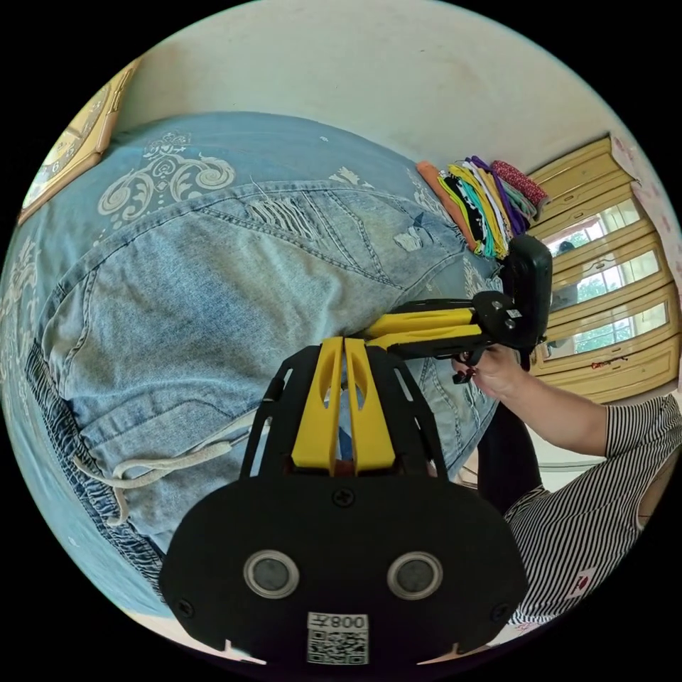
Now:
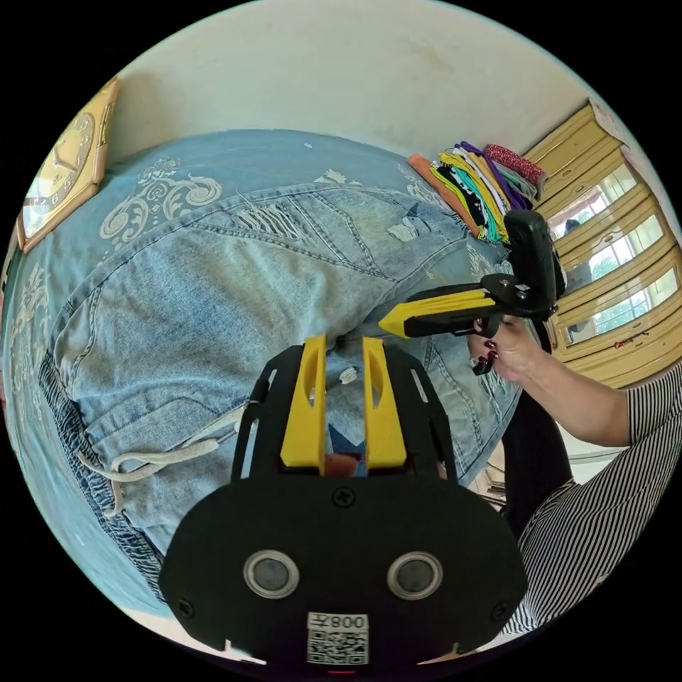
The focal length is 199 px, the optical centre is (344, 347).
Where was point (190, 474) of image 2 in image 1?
[201, 479]
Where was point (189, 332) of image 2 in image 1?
[198, 330]
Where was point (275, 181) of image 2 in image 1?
[290, 173]
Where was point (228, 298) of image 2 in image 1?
[242, 297]
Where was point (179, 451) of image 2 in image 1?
[189, 456]
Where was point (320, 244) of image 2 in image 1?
[332, 246]
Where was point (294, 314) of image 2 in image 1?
[309, 316]
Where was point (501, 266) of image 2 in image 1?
[492, 281]
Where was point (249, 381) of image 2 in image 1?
[265, 383]
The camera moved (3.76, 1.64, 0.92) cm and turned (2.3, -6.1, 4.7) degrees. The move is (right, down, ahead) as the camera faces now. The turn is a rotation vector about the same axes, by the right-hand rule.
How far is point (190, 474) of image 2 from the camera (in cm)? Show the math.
Same point in image 1: (201, 479)
Lens distortion: too large to triangulate
Depth by eye: about 13.1 cm
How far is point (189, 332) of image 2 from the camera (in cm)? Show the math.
Same point in image 1: (198, 330)
Lens distortion: too large to triangulate
Depth by eye: about 17.2 cm
